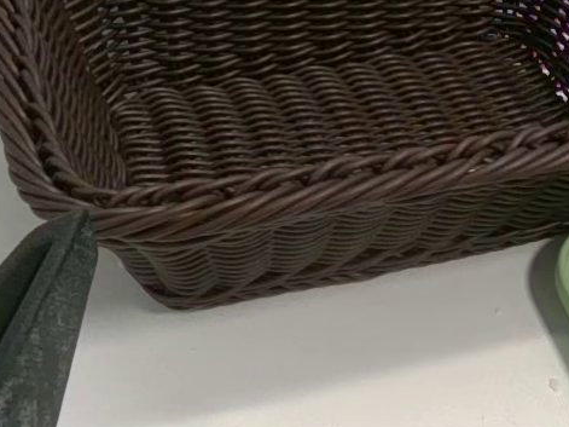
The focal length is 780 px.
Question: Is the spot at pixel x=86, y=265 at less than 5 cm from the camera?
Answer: no

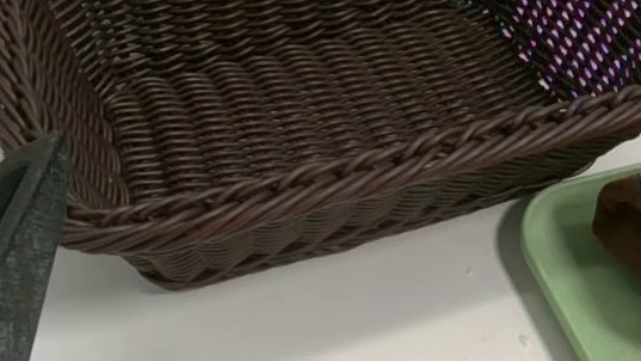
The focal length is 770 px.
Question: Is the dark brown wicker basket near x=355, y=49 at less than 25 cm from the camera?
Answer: no

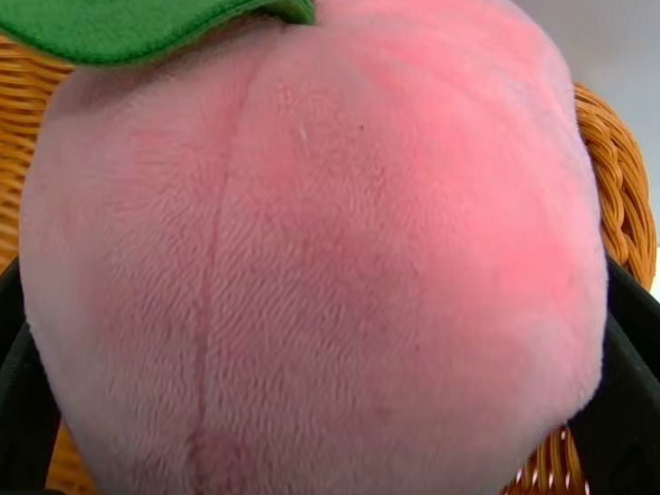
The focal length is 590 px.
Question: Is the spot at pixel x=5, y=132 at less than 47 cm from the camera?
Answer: yes

